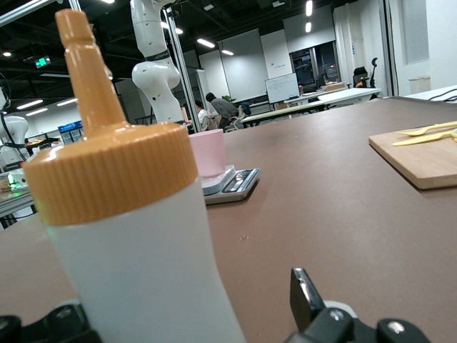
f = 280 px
### Which side, left or right, should the arm veer to deliberately nudge the wooden cutting board at pixel <427, 164>?
right

### Is the wooden cutting board at pixel <427, 164> neither left of the centre nor in the exact middle of the photo?
yes

### Which side of the bottle at pixel <118, 196> do I nudge, right or left, so it ends up closer to the middle of the image?
left

### In the OpenGL convention, where the camera looks down the negative z axis, which object has the more negative z value, the pink cup or the bottle at pixel <118, 196>?
the pink cup

### Were both items moved onto the same ray from the camera without changing their distances, which would be the occluder, the bottle at pixel <118, 196> or the pink cup?
the bottle

